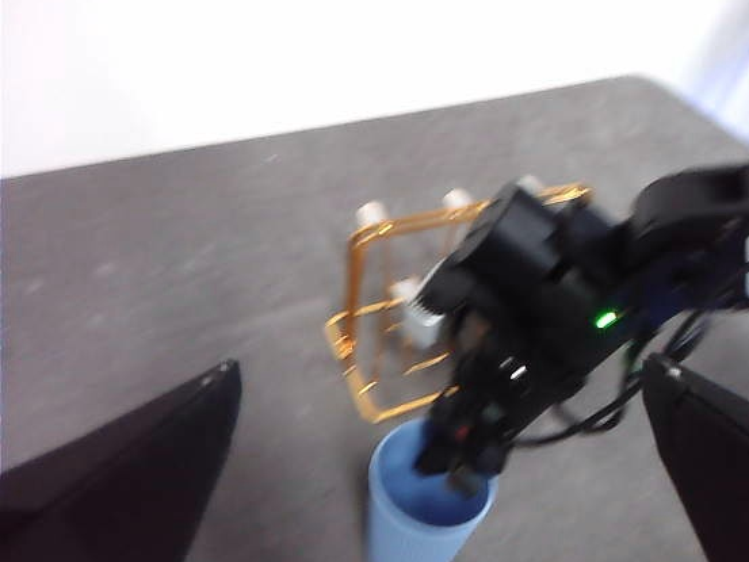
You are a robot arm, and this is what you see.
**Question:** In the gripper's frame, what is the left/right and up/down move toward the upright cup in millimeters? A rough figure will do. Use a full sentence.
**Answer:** Centering the claw on the upright cup means moving it 14mm to the left and 219mm down.

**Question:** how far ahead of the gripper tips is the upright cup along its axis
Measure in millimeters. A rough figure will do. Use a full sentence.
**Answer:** The forward offset of the upright cup from the gripper's fingertips along the gripper's pointing direction is 178mm.

